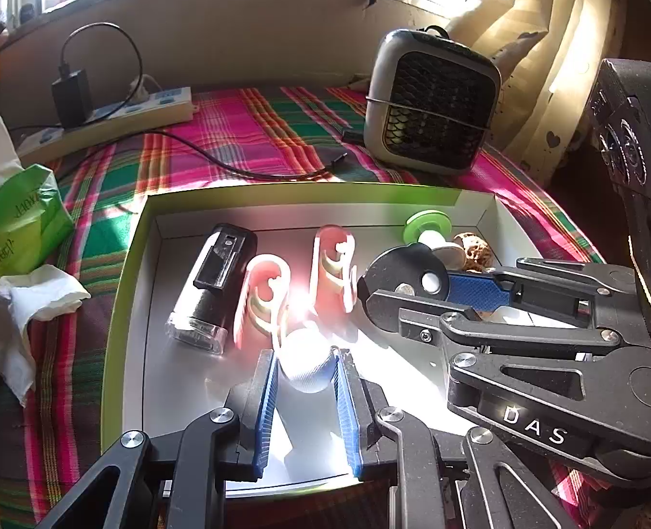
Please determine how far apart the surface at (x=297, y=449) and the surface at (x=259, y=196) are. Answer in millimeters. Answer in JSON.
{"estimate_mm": 129}
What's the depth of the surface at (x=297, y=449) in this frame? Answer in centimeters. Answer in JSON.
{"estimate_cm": 10.5}
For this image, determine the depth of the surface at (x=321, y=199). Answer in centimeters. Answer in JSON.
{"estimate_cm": 17.3}
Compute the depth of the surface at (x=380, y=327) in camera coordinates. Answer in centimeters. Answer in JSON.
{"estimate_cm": 14.2}
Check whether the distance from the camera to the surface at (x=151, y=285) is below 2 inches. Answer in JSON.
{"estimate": false}
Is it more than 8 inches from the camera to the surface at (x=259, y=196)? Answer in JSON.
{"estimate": false}
